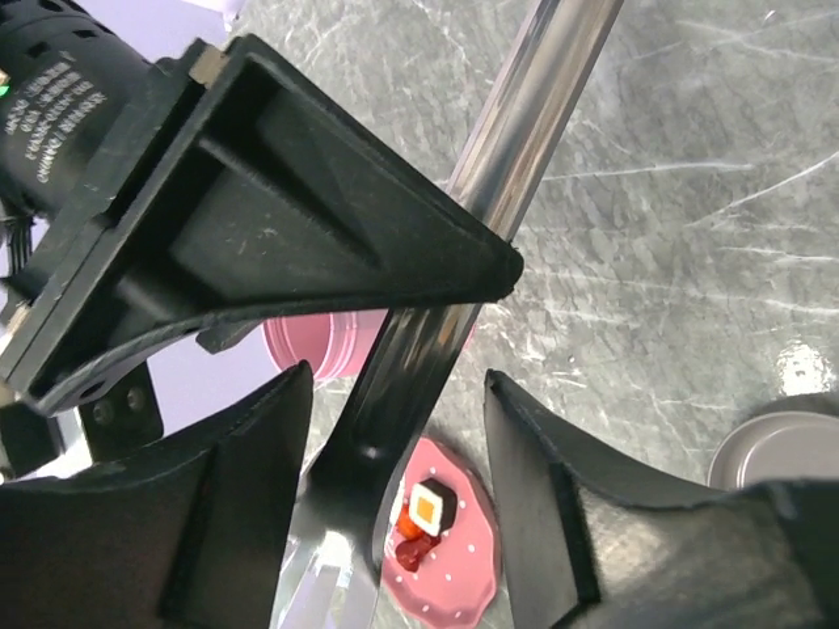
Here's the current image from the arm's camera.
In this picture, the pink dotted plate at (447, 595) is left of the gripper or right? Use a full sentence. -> With the gripper as reference, the pink dotted plate at (447, 595) sits to the right.
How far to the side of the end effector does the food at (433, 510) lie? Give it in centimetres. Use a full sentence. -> Measured sideways from the fingers, the position of the food at (433, 510) is 1.9 centimetres to the right.
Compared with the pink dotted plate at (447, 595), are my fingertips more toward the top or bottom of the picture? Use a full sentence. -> The fingertips are nearer the top of the picture than the pink dotted plate at (447, 595).
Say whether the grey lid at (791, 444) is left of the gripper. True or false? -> False
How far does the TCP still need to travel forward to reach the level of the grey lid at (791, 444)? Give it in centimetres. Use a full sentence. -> The fingertips would come level with the grey lid at (791, 444) after a forward move of 5.1 centimetres.
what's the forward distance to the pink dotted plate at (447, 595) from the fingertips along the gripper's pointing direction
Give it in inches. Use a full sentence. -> Moving straight along its axis, the tool tip reaches the level of the pink dotted plate at (447, 595) after 1.1 inches.
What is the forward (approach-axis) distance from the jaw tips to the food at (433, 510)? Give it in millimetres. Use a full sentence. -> Along the tool axis, the food at (433, 510) sits beyond the tool tip by 85 millimetres.
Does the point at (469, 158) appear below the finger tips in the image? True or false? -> False.
